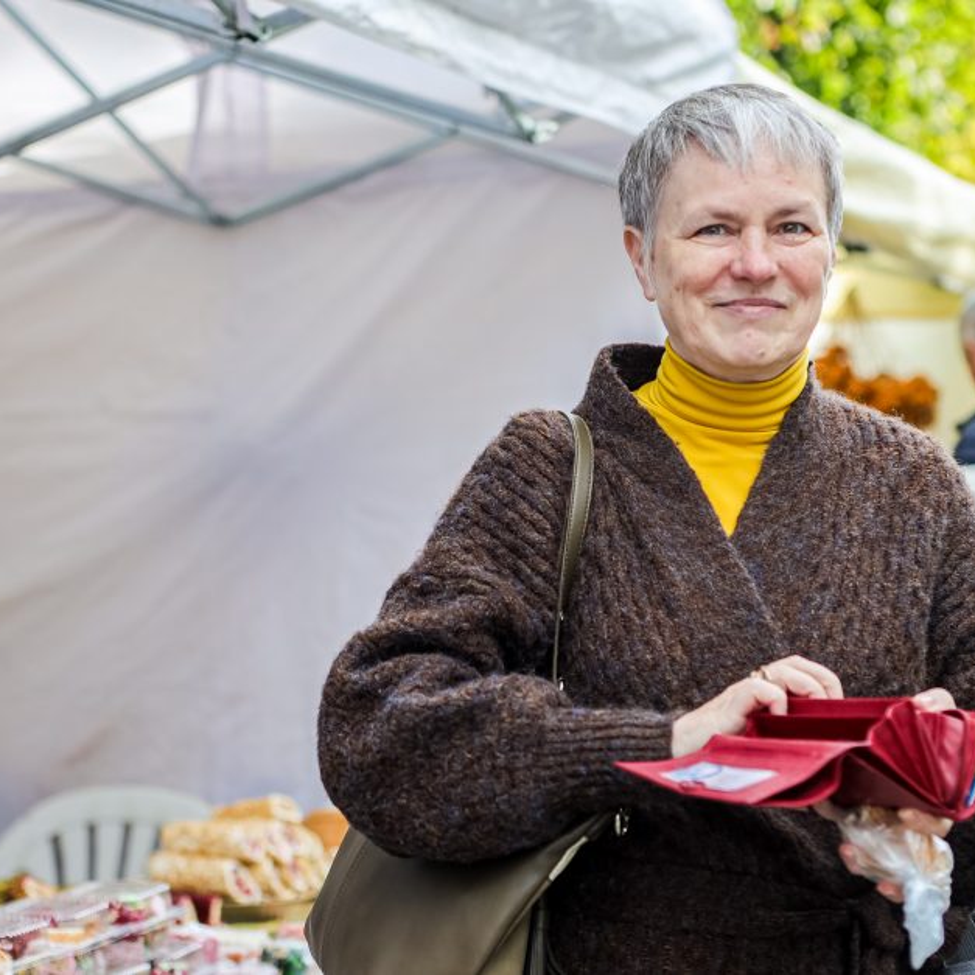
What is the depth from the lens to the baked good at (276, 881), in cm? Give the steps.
Opposite edges: (244, 877), (303, 877)
Real size parallel to the image plane ~ 14.5 cm
Apparent size = 303 - 244 = 59 px
Focal length ~ 1580 px
Depth = focal length * real size / apparent size = 1580 * 14.5 / 59 = 388.3 cm
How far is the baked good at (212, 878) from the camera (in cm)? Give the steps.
Opposite edges: (147, 866), (261, 889)
Real size parallel to the image plane ~ 28.3 cm
Apparent size = sqrt((261 - 147)**2 + (889 - 866)**2) = 116 px
Depth = focal length * real size / apparent size = 1580 * 28.3 / 116 = 385.5 cm
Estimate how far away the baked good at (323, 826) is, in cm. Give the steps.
Opposite edges: (306, 813), (338, 848)
Real size parallel to the image plane ~ 12.6 cm
Apparent size = sqrt((338 - 306)**2 + (848 - 813)**2) = 47 px
Depth = focal length * real size / apparent size = 1580 * 12.6 / 47 = 423.6 cm
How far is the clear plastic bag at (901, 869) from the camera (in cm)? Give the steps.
Opposite edges: (863, 808), (939, 951)
Real size parallel to the image plane ~ 14.7 cm
Apparent size = sqrt((939 - 863)**2 + (951 - 808)**2) = 162 px
Depth = focal length * real size / apparent size = 1580 * 14.7 / 162 = 143.4 cm
